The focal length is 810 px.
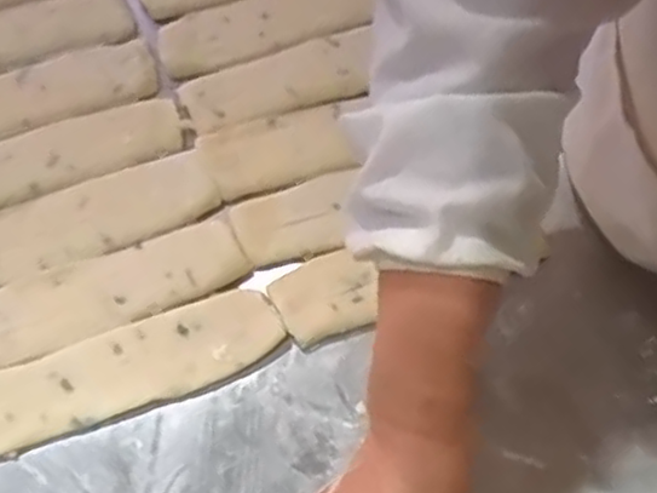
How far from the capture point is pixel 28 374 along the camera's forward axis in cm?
51.1

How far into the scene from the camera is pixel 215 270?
54.2cm

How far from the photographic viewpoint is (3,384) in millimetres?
508

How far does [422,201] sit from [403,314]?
0.049 metres

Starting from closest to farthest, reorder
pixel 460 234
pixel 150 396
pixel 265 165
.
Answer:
pixel 460 234 → pixel 150 396 → pixel 265 165

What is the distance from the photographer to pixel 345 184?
1.894 ft

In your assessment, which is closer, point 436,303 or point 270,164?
point 436,303

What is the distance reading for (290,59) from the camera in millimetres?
629

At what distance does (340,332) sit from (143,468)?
0.485 ft

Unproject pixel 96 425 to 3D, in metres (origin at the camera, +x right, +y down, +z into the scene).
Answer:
(-0.143, 0.111, 0.501)

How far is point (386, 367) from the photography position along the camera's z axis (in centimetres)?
35.4

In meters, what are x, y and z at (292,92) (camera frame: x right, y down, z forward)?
(-0.026, -0.114, 0.617)

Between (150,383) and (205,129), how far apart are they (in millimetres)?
194

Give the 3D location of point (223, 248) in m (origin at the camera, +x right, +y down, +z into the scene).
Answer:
(-0.070, 0.002, 0.551)

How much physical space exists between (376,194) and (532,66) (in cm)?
8.5

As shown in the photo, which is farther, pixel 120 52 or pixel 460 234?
pixel 120 52

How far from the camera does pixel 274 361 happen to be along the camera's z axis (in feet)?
1.699

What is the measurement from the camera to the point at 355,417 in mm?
504

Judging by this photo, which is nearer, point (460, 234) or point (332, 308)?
point (460, 234)

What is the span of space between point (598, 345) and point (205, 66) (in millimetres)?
353

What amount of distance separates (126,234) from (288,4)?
0.233 m

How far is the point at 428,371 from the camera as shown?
345 mm

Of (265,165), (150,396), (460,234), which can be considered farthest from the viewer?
(265,165)
